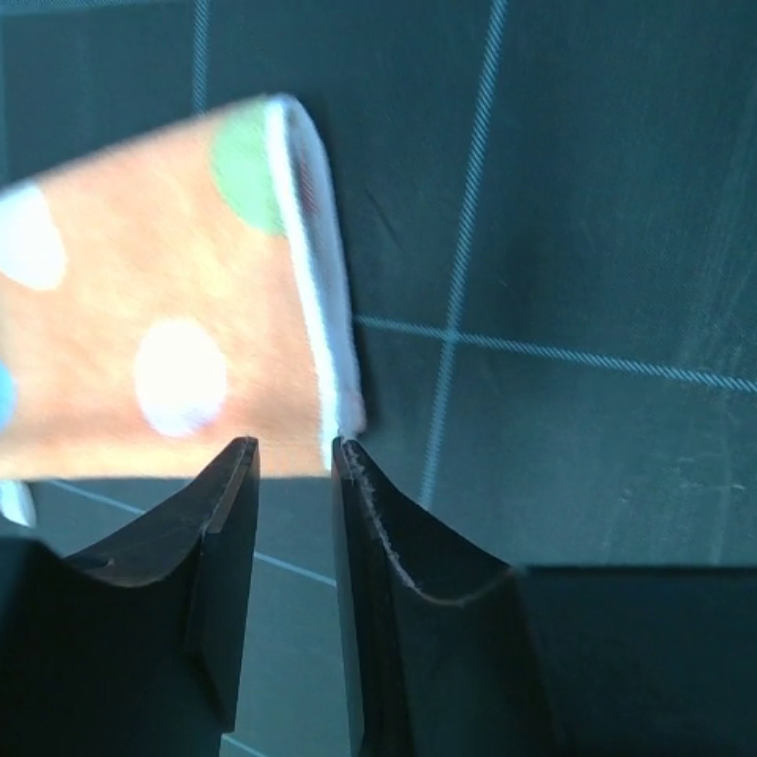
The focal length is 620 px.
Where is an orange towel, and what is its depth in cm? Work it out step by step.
Position in the image: (112, 355)
Edges: (78, 160), (128, 476)
Size in the image = √((128 − 78)² + (476 − 160)²) = 320 px
Physical size ≈ 12.4 cm
Distance from the camera = focal length × physical size / size in the image = 620 × 12.4 / 320 = 24.0 cm
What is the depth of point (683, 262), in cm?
17.0
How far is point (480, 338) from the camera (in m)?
0.200
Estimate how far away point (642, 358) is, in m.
0.180
